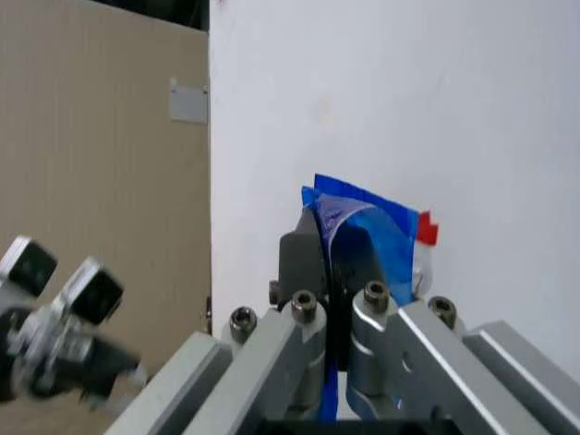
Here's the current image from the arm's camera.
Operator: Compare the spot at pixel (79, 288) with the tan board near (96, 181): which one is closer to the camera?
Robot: spot at pixel (79, 288)
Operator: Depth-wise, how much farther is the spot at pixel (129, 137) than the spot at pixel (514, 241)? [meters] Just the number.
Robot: 1.81
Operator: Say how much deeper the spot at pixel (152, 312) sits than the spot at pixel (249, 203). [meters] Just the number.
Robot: 1.40
